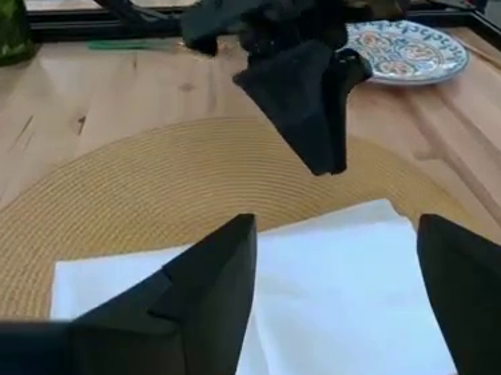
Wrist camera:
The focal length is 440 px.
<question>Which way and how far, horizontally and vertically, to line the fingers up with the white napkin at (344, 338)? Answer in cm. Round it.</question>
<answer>1 cm right and 13 cm down should do it.</answer>
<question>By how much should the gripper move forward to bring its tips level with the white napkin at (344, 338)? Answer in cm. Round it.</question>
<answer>About 10 cm along the axis.</answer>
